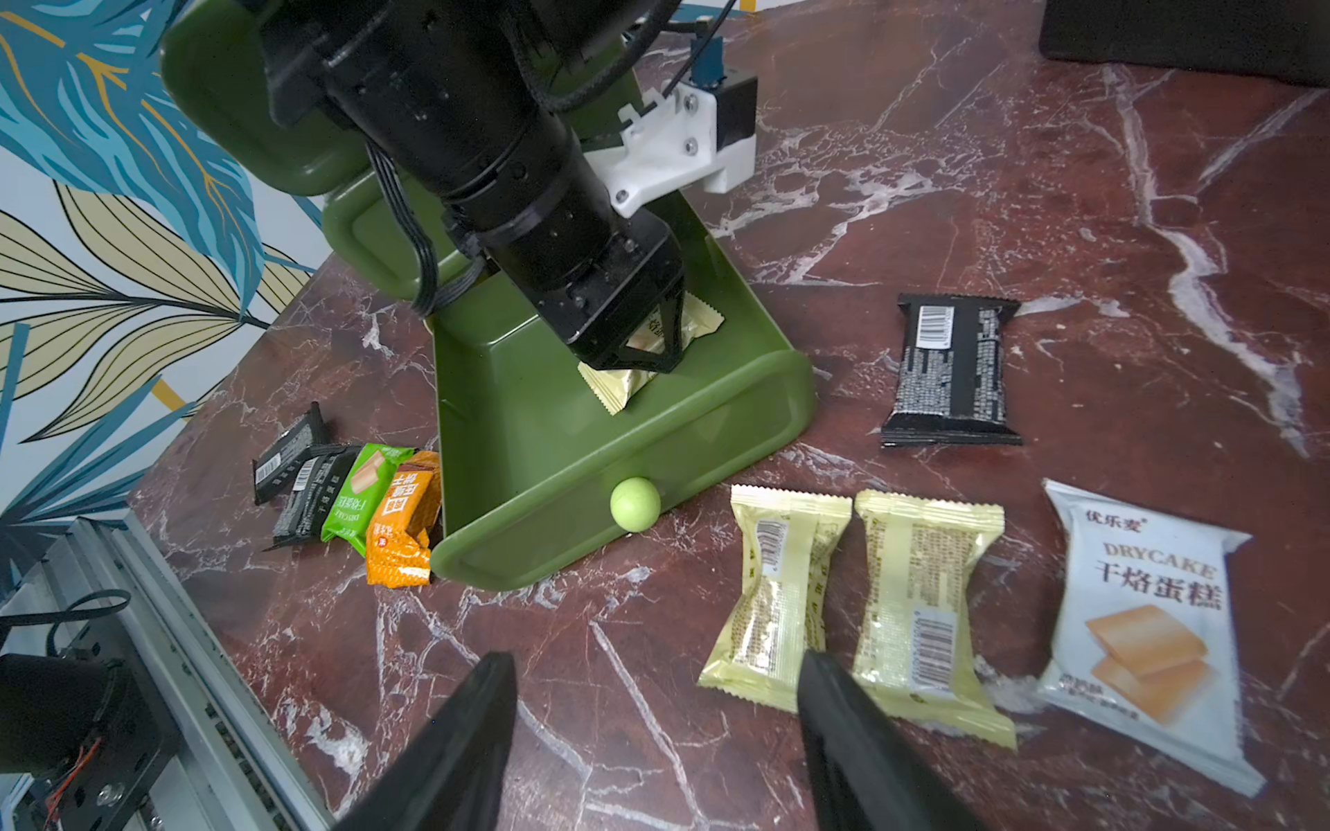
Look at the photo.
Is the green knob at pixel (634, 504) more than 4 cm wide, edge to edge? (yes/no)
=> no
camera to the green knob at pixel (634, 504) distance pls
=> Around 216 mm.
